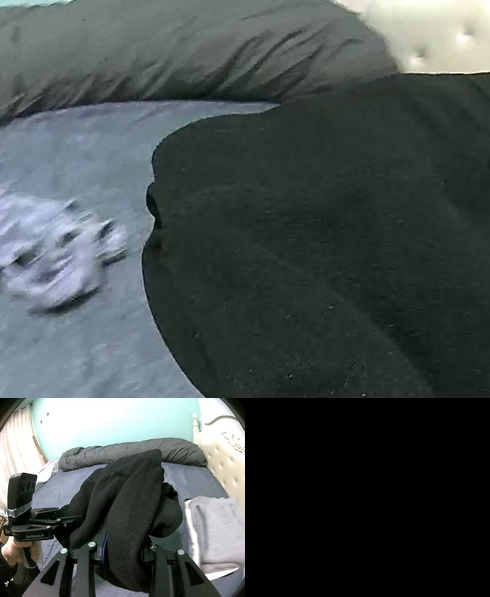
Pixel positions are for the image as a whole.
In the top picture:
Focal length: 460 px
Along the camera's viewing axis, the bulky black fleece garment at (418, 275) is 11.1 cm out.
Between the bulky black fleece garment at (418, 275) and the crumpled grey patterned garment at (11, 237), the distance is 46.8 cm.
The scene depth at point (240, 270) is 11.1 cm.
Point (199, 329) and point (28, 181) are 61.9 cm apart.
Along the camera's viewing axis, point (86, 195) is 62.9 cm out.
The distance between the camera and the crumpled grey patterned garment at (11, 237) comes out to 46.9 cm.
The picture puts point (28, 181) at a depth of 63.7 cm.
